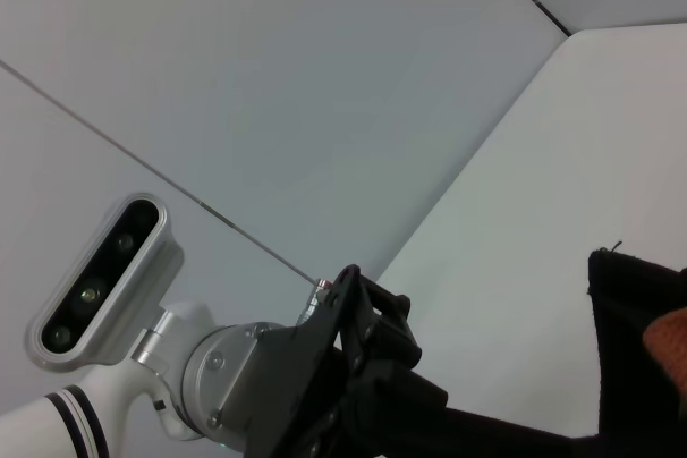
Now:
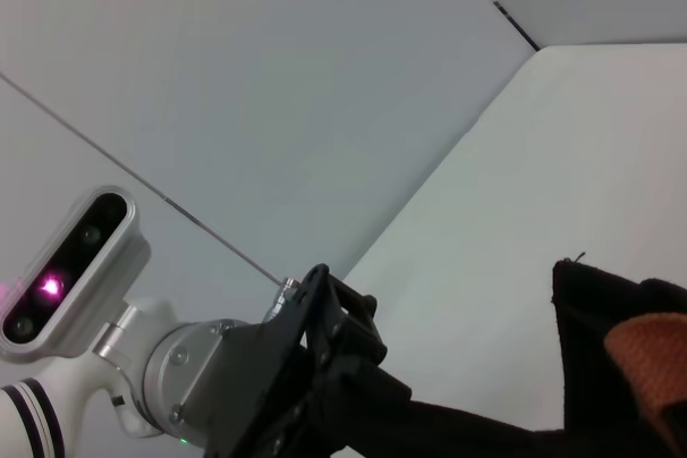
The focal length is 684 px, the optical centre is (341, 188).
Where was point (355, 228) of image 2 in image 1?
[388, 225]
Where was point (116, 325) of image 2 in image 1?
[153, 331]
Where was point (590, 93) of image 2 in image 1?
[624, 78]
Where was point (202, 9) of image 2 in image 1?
[227, 12]
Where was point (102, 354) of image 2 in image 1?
[141, 360]
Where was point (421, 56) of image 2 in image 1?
[448, 48]
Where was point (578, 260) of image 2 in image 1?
[615, 249]
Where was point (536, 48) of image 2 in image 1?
[568, 33]
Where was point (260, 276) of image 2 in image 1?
[294, 276]
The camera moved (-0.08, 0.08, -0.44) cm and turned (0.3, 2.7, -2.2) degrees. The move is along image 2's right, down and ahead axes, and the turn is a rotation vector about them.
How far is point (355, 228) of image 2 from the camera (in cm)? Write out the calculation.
Match in image 1: (388, 225)
Lens distortion: small
Without the rotation = (388, 225) rotated by (-0.3, -2.7, 2.2) degrees = (354, 230)
Parallax in y = 230 - 228 = 2 px, too small to triangulate
Estimated depth ≈ 79.8 cm
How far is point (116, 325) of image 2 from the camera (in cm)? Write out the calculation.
Match in image 1: (153, 331)
Lens distortion: small
Without the rotation = (153, 331) rotated by (-0.3, -2.7, 2.2) degrees = (112, 329)
Parallax in x = 112 - 116 = -4 px, too small to triangulate
Estimated depth ≈ 33.2 cm
